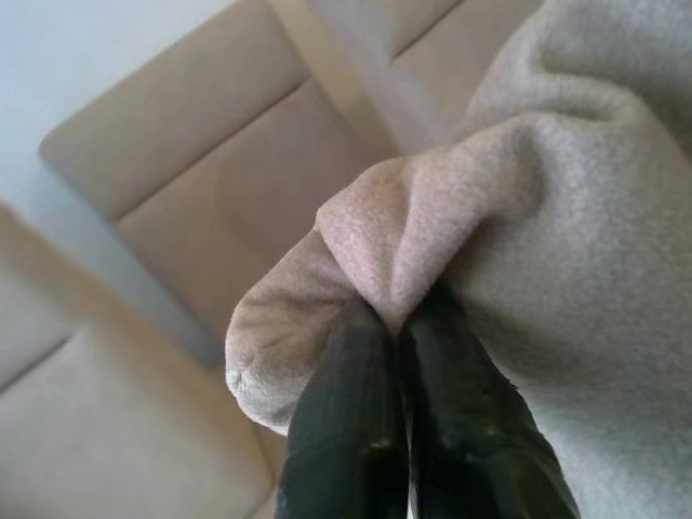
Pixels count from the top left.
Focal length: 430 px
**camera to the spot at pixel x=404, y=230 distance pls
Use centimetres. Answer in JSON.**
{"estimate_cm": 8.0}

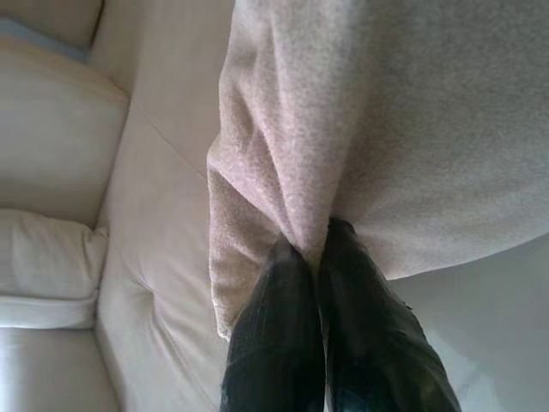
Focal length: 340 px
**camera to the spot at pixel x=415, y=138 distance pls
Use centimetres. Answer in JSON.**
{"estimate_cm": 7.2}

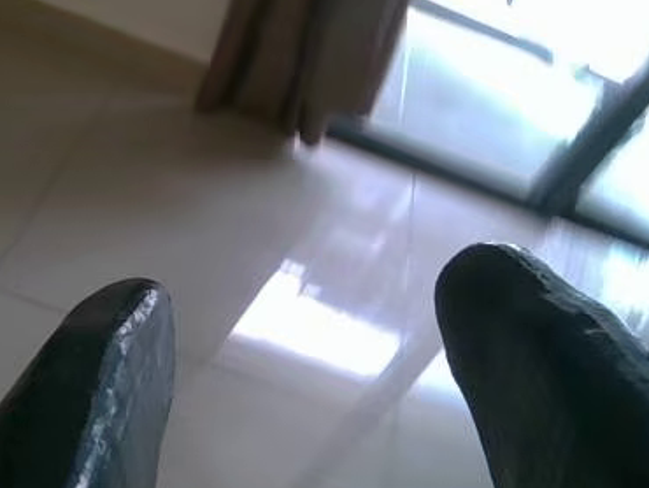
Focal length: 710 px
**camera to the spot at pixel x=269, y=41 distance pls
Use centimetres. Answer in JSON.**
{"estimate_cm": 106.7}

